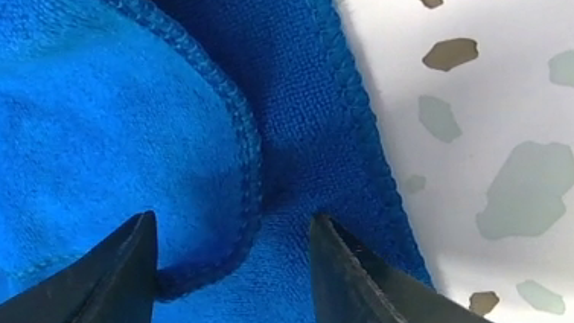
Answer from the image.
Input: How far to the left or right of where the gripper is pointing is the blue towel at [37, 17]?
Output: 0.041 m left, roughly.
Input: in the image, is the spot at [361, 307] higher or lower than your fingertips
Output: In the image, the spot at [361, 307] appears lower than the fingertips.
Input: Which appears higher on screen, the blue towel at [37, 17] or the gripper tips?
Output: In the shot, the blue towel at [37, 17] appears higher than the gripper tips.
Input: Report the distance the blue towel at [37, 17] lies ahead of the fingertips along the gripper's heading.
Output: Approximately 0.022 m.
